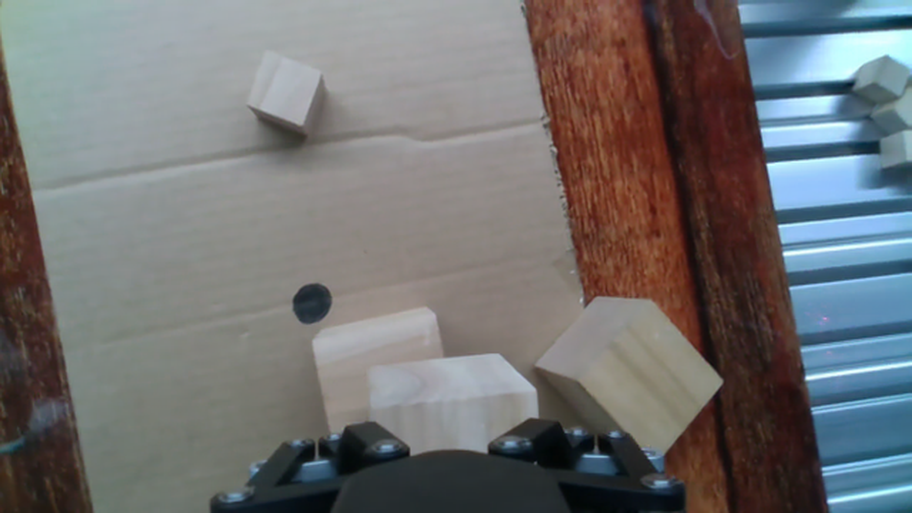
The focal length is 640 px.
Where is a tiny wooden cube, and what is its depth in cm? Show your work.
Position in the image: (622, 364)
Edge pixels: (578, 320), (684, 427)
Size in pixels = √((684 - 578)² + (427 - 320)²) = 151 px
Physical size ≈ 7.9 cm
Depth = focal length · physical size / size in pixels = 640 · 7.9 / 151 = 33.5 cm
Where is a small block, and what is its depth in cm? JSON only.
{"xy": [391, 339], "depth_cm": 30.8}
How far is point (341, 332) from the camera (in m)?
0.309
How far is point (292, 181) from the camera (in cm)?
36.2
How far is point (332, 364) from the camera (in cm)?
30.4
